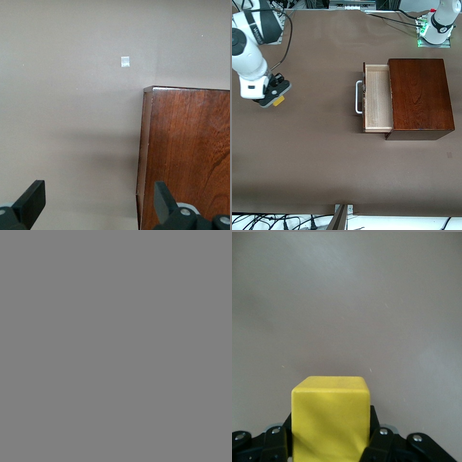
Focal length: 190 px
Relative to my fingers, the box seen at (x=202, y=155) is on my right.
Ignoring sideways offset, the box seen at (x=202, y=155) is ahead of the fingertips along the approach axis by 0.191 metres.
